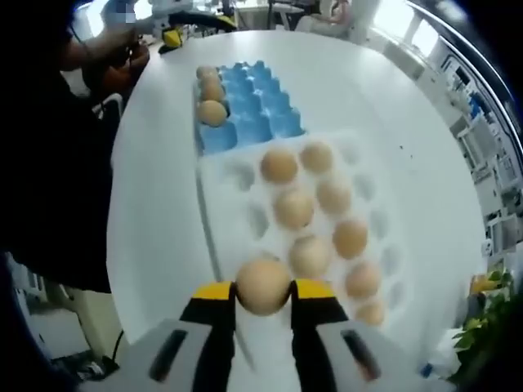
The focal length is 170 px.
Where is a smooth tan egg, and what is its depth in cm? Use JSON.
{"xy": [292, 204], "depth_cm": 17.0}
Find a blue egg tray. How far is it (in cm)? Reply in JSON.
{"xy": [262, 116], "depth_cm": 21.9}
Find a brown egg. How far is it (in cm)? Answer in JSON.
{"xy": [349, 237], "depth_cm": 16.5}
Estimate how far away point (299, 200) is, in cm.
17.3
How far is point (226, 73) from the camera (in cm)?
25.8
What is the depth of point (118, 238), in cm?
18.7
